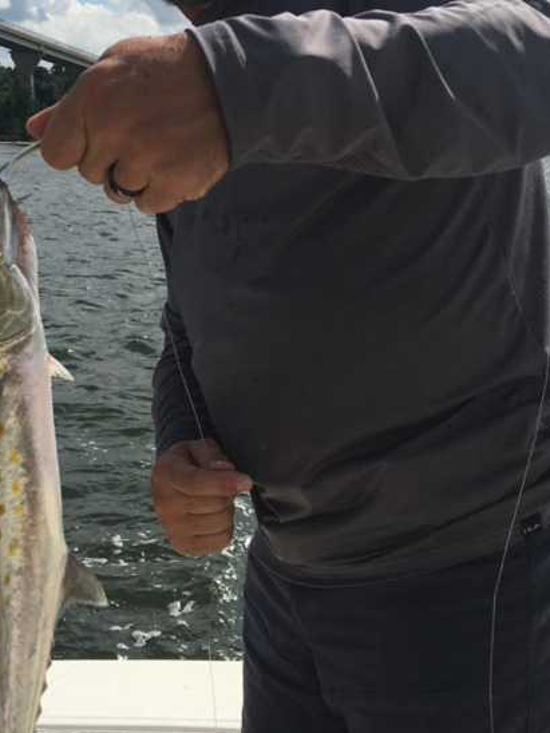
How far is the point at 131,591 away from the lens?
27.5 feet

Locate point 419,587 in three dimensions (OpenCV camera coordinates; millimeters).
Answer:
(289, 444, 2256)

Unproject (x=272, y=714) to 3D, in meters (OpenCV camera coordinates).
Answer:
(-0.01, 0.83, 2.68)

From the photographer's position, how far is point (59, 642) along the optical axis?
7.56 meters

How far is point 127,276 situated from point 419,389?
19.8 metres

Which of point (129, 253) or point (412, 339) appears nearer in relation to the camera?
point (412, 339)

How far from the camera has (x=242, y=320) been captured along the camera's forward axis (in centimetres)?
236

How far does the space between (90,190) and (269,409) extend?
42.9m

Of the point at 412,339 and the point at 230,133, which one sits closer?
the point at 230,133

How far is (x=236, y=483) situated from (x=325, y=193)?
2.24 feet

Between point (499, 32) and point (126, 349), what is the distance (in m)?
13.8

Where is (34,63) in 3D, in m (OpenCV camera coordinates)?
(-12.12, -15.27, 53.21)

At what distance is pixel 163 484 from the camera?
2522 mm

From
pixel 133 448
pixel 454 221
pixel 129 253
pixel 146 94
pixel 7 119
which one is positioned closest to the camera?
pixel 146 94

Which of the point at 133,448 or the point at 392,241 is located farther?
the point at 133,448

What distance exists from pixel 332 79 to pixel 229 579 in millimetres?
7503

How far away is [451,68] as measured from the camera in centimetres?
148

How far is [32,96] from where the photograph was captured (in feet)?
86.0

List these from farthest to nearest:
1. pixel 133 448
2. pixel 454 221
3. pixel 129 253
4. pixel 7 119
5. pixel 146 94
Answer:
pixel 7 119 > pixel 129 253 > pixel 133 448 > pixel 454 221 > pixel 146 94

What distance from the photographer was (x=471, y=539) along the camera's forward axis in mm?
2206

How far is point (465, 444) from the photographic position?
2149 millimetres

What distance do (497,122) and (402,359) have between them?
71cm

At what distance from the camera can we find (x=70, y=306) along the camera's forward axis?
1800cm
